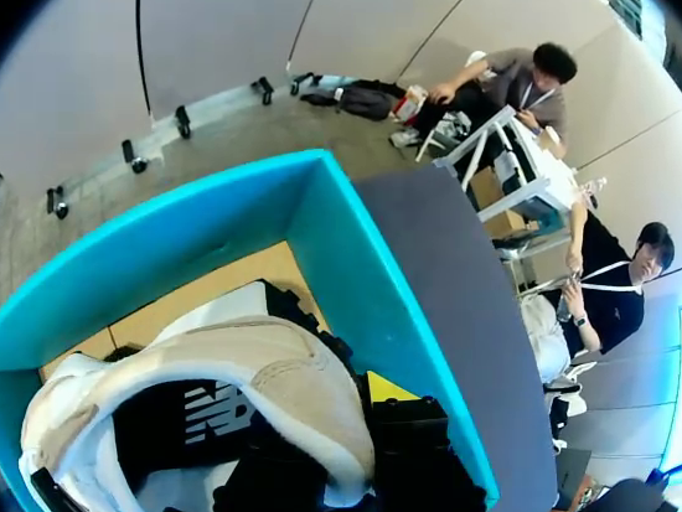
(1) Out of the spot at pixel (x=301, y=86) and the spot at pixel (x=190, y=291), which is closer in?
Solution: The spot at pixel (x=190, y=291)
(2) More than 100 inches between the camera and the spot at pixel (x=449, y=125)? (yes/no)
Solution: No
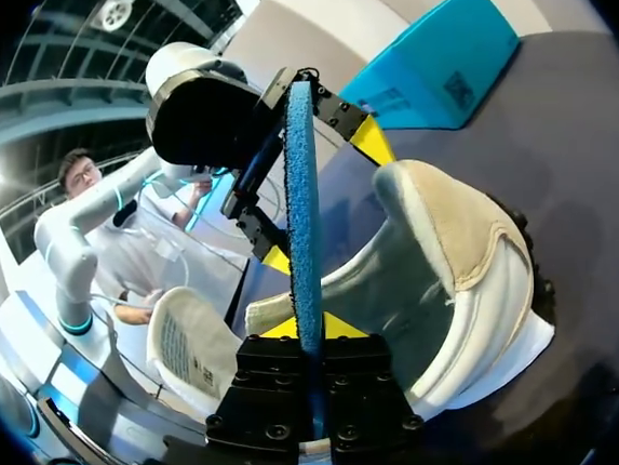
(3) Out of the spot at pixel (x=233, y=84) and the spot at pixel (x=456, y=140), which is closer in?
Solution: The spot at pixel (x=233, y=84)
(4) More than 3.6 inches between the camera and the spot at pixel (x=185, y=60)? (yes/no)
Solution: Yes
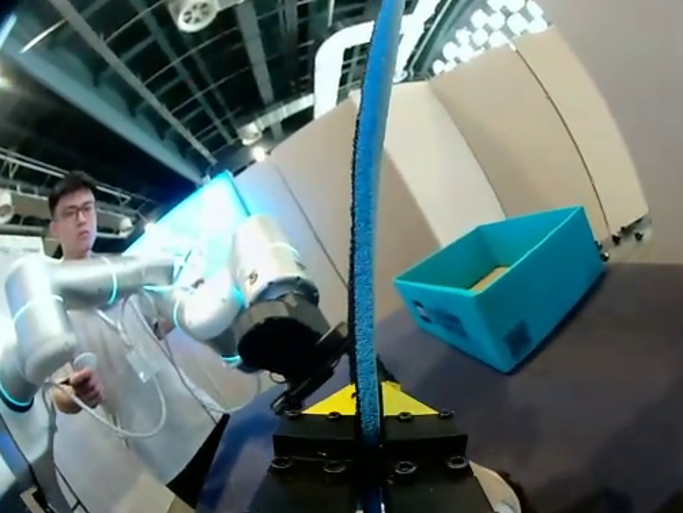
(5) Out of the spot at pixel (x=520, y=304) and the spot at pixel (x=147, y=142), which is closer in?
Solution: The spot at pixel (x=520, y=304)
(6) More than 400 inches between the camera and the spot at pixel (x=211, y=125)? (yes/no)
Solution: No
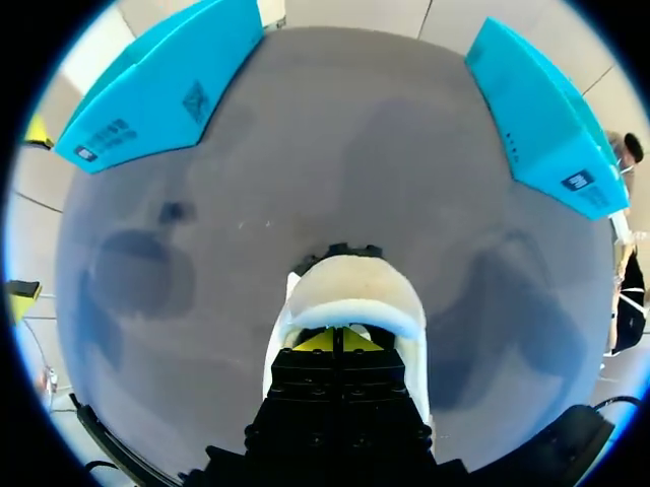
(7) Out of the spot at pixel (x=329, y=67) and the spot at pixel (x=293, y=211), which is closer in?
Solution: The spot at pixel (x=293, y=211)
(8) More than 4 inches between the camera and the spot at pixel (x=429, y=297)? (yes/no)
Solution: Yes
